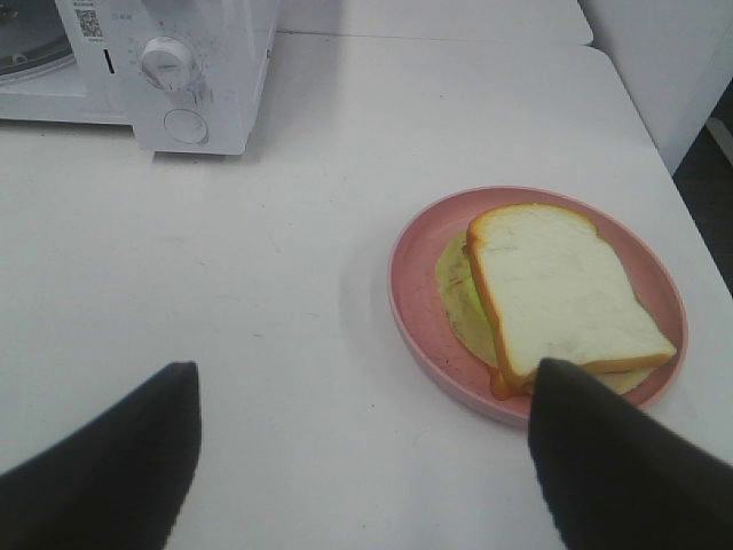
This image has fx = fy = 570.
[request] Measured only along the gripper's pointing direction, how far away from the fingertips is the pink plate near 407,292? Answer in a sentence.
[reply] The gripper's remaining advance to be level with the pink plate near 407,292 is 29 cm.
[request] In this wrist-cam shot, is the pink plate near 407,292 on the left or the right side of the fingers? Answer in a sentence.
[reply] In the photo, the pink plate near 407,292 is found to the right of the gripper.
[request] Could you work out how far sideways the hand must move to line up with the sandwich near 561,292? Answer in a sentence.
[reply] Lining my fingers up with the sandwich near 561,292 takes a sideways move of 13 cm to the right.
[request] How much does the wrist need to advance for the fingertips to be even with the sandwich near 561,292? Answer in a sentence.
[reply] For the fingertips to be even with the sandwich near 561,292, the arm must advance 24 cm.
